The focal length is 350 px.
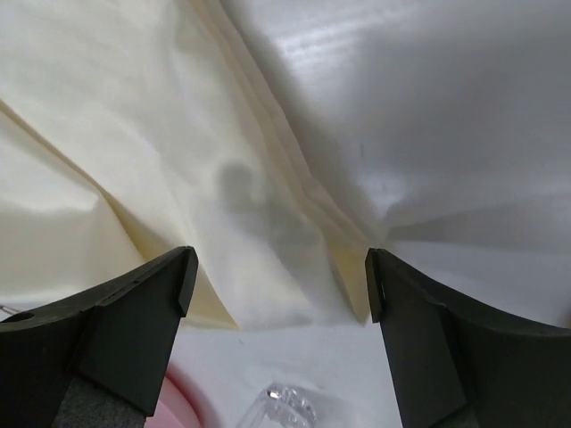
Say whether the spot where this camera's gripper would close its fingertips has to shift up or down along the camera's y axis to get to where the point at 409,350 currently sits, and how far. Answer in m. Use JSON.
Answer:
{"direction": "down", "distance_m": 0.022}

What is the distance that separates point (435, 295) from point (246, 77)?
0.109 metres

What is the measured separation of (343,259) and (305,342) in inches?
3.14

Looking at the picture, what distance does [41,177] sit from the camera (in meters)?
0.248

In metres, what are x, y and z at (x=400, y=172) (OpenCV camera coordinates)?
(0.042, -0.015, 0.137)

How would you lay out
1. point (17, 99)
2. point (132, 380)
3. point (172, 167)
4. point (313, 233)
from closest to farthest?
point (132, 380), point (313, 233), point (172, 167), point (17, 99)

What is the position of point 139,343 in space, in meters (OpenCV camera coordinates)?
(-0.046, 0.039, 0.103)

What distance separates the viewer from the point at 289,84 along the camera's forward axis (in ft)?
0.452

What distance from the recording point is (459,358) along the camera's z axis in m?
0.071

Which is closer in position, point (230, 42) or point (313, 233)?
point (230, 42)

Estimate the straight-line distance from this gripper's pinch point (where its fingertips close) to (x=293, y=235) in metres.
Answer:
0.019

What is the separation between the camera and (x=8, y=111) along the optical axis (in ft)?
0.744

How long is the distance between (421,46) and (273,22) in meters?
0.054

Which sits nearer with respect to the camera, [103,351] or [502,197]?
[103,351]

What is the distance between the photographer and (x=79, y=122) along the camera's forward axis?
0.200 m

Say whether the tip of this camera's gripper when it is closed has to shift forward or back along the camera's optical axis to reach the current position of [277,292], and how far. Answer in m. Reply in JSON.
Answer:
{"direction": "forward", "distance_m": 0.030}

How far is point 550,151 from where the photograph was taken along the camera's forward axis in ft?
0.368

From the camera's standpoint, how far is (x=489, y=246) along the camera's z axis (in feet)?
0.450

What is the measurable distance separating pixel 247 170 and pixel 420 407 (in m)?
0.111

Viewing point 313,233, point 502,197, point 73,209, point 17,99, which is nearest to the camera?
point 502,197

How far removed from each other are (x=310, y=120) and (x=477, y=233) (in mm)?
80

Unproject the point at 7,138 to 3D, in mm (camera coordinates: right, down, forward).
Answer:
(-199, -51, 241)

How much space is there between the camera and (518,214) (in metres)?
0.126

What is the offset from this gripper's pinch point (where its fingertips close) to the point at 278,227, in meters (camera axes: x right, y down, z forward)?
(-0.001, -0.011, 0.018)

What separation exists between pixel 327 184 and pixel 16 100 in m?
0.205

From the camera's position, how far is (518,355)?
5.2cm

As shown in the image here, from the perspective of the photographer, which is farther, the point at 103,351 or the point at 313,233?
the point at 313,233
